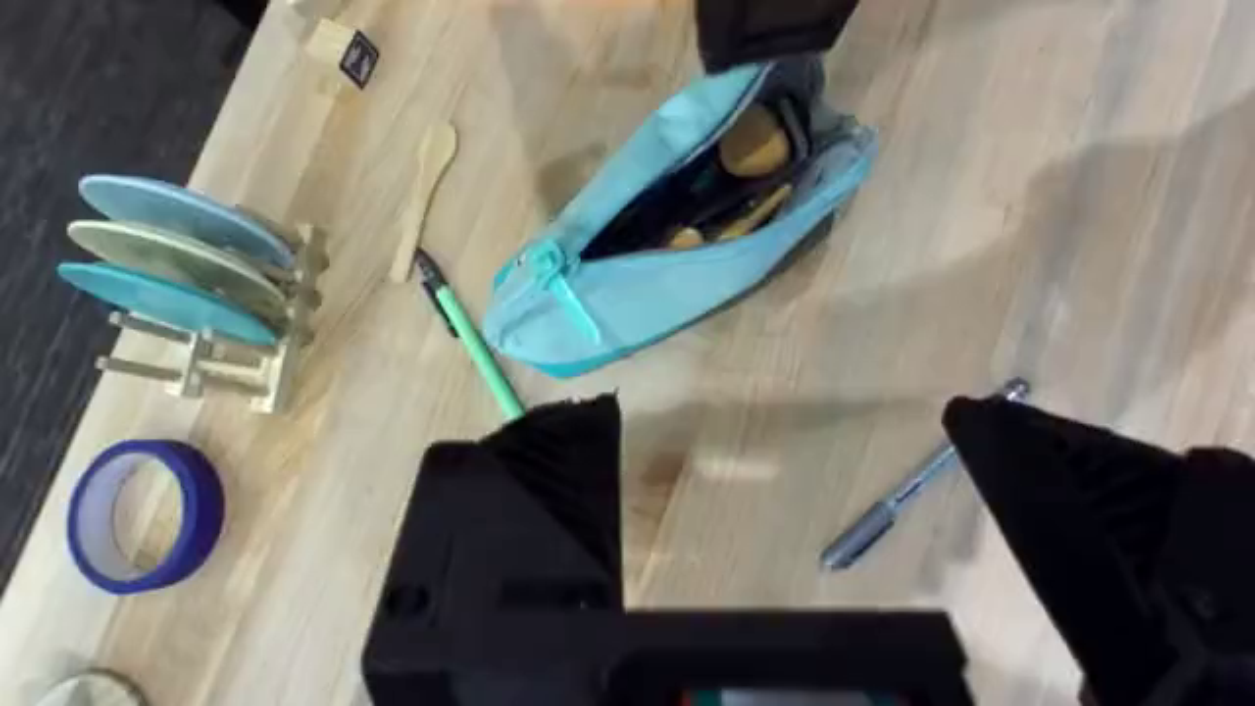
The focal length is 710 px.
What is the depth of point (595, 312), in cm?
35.8
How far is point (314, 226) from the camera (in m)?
0.47
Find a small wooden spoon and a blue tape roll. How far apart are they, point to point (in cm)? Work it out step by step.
Small wooden spoon: pixel (438, 148), depth ≈ 47.3 cm
Blue tape roll: pixel (106, 567), depth ≈ 46.1 cm
Offset across the image ≈ 34.7 cm
Depth offset = 47.3 − 46.1 = 1.2 cm
Straight-line distance = √(offset across the image² + depth offset²) = √(34.7² + 1.2²) = 34.7 cm
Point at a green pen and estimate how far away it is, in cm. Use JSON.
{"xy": [451, 310], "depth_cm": 44.8}
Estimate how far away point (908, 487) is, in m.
0.38
